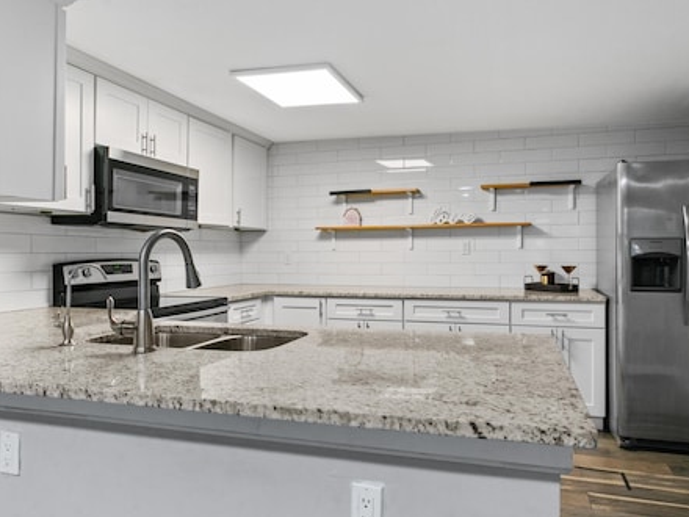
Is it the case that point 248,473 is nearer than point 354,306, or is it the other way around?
point 248,473

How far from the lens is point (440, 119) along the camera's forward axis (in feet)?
13.0

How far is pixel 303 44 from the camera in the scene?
255 cm

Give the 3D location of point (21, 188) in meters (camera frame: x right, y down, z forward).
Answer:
(-1.07, -0.23, 1.89)

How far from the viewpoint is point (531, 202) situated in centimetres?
417

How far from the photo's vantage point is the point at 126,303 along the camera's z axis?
3396 mm

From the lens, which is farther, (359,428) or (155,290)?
(155,290)

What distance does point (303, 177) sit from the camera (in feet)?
15.8

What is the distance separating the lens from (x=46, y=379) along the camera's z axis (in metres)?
1.28

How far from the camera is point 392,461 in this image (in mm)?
1114

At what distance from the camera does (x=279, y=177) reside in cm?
489

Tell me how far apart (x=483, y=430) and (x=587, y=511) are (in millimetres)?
1941

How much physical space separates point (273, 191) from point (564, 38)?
9.96ft

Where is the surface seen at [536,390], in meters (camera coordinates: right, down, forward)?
(0.40, 0.28, 1.12)

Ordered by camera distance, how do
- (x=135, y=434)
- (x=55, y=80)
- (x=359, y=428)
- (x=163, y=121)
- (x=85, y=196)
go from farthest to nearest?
(x=163, y=121) → (x=85, y=196) → (x=55, y=80) → (x=135, y=434) → (x=359, y=428)

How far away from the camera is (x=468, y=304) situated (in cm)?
370

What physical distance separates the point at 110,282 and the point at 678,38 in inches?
129

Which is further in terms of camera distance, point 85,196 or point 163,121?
point 163,121

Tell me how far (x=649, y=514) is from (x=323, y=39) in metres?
2.61

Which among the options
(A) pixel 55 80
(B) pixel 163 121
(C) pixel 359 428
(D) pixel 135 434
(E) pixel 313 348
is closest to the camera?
(C) pixel 359 428

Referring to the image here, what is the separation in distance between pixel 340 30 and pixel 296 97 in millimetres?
974

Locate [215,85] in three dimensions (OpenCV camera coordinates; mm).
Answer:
(-750, -1015, 3234)

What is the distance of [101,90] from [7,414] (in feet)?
6.50
